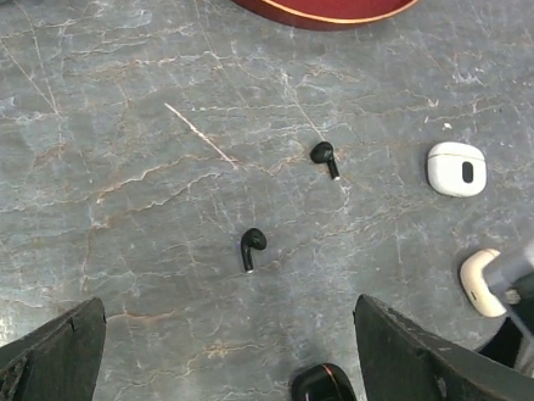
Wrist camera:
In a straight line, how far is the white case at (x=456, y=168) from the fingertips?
The separation between the fingertips and the white case at (x=456, y=168) measures 317 mm.
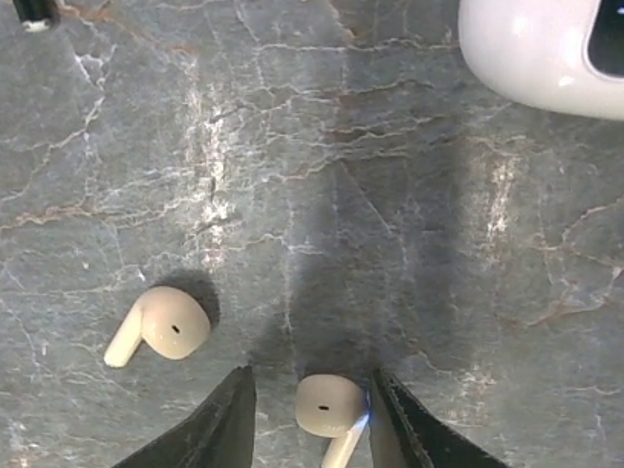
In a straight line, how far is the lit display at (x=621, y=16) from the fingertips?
The separation between the fingertips and the lit display at (x=621, y=16) measures 99 mm.
